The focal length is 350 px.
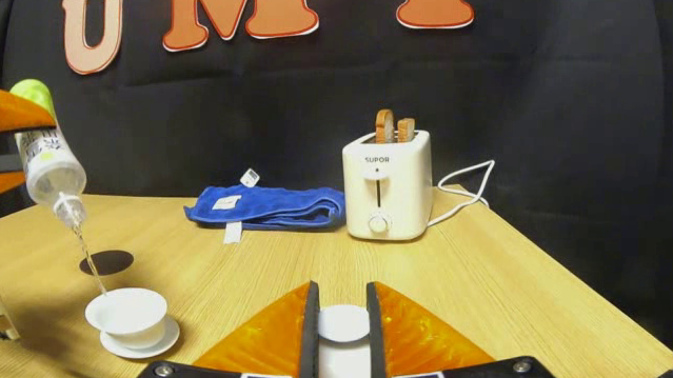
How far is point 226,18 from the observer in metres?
0.59

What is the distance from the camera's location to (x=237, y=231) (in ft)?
1.87

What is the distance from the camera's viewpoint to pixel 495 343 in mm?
250

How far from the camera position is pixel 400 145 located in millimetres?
454

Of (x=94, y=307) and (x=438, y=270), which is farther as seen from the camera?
(x=438, y=270)

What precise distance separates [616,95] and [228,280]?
0.71 m

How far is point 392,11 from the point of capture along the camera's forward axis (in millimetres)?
546

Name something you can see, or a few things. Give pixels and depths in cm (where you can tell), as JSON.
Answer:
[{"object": "bottle", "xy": [48, 162]}, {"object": "wooden table", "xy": [503, 297], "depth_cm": 31.3}, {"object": "folded blue cloth", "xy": [266, 205], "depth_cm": 61.8}, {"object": "cream toaster", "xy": [386, 183], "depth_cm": 46.1}, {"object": "coaster", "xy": [107, 262], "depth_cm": 43.6}, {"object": "white teacup lid", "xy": [343, 323], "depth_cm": 13.0}]

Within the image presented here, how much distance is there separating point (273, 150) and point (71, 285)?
506mm

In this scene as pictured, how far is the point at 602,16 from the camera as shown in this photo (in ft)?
1.26

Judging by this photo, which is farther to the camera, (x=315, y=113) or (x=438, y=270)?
(x=315, y=113)

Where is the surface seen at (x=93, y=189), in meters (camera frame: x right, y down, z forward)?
(-0.691, 0.032, 0.786)

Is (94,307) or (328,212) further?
(328,212)

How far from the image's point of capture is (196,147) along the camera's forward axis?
2.358 feet

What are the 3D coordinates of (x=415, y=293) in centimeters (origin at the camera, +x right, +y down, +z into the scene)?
(8.7, 13.5, 35.7)

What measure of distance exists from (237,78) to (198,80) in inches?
3.71

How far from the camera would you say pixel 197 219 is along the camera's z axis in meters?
0.60

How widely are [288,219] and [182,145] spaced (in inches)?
13.77
